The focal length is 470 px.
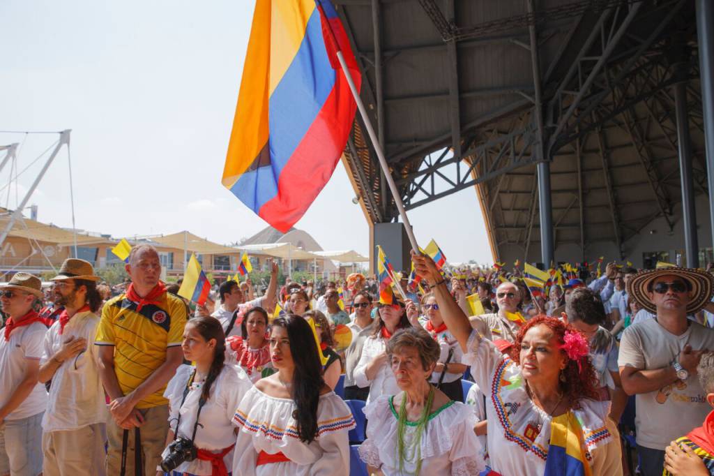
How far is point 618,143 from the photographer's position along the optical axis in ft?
73.4

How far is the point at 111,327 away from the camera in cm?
292

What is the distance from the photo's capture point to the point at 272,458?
2246 mm

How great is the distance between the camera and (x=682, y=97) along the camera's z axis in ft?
43.7

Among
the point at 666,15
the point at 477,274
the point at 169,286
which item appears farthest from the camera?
the point at 477,274

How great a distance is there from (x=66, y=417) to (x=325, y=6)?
3099mm

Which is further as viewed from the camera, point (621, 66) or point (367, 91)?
point (621, 66)

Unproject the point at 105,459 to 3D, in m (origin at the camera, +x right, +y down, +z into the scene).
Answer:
(-1.85, 1.63, 3.47)

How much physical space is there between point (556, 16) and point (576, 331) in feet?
30.8

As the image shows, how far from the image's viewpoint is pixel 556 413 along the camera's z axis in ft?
6.36

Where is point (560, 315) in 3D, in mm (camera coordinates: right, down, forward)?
(1795, 680, 4168)

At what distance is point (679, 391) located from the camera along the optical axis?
250 centimetres

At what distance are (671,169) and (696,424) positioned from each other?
24.6 m

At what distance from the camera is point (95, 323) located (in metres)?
3.30

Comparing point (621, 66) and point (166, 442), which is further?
point (621, 66)

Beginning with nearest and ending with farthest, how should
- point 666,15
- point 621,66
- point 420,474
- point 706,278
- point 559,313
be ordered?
point 420,474
point 706,278
point 559,313
point 666,15
point 621,66

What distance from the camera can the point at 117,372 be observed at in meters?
2.89

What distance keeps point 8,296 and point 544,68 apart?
38.4 ft

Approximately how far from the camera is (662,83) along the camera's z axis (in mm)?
13312

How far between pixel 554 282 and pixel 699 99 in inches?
487

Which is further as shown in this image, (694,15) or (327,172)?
(694,15)

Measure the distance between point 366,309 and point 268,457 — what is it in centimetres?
253

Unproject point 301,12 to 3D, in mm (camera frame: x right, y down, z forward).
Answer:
(-336, -1363, 2861)
